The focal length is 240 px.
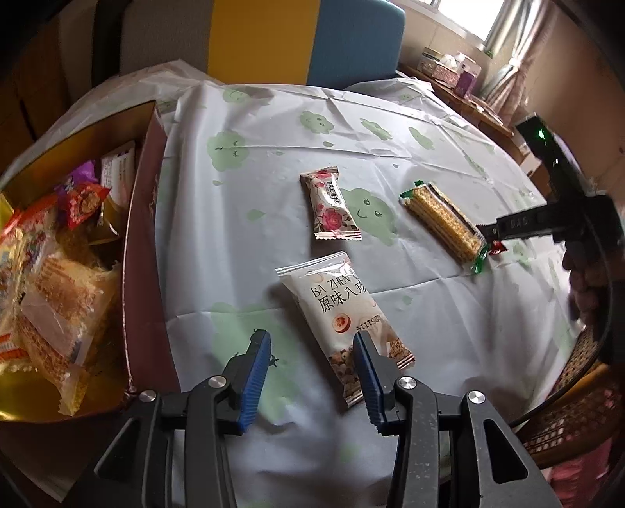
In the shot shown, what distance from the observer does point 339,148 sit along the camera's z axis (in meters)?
0.238

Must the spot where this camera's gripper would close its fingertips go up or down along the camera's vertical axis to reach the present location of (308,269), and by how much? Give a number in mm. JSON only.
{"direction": "up", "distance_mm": 36}

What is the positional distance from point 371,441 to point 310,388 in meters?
0.049

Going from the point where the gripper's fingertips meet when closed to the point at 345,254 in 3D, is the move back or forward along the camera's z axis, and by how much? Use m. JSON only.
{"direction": "forward", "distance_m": 0.022}

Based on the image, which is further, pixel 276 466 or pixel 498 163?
pixel 498 163

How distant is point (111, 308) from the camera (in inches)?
3.15

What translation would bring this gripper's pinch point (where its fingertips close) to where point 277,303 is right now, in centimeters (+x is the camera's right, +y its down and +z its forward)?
(-1.9, -1.7, 0.6)

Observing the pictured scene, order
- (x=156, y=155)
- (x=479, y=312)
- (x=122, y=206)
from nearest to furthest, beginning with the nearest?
(x=122, y=206) → (x=156, y=155) → (x=479, y=312)

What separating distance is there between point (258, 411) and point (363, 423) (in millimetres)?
58

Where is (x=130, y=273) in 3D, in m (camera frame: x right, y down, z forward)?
(-0.077, 0.000, 0.081)

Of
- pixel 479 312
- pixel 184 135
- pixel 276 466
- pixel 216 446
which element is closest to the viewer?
pixel 216 446

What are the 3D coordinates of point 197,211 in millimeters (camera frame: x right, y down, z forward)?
(-79, -43, 151)

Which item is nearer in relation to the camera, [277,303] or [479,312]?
[277,303]

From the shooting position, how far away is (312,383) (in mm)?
118

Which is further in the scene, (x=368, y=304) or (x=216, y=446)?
(x=368, y=304)

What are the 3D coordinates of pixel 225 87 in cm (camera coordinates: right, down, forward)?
(-12.9, -27.9, 26.5)

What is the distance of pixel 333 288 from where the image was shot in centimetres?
13.4

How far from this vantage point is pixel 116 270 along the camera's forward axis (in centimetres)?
7.9

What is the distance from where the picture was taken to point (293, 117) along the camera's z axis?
0.256 metres

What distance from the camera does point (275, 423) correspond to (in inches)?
4.10

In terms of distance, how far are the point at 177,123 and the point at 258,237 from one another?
201mm

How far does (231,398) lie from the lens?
71 mm

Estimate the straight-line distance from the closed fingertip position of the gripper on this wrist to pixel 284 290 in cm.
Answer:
3.0

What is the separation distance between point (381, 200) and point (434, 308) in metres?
0.108

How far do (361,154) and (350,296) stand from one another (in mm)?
186

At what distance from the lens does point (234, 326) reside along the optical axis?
0.121 meters

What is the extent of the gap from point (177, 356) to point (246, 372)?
0.056 metres
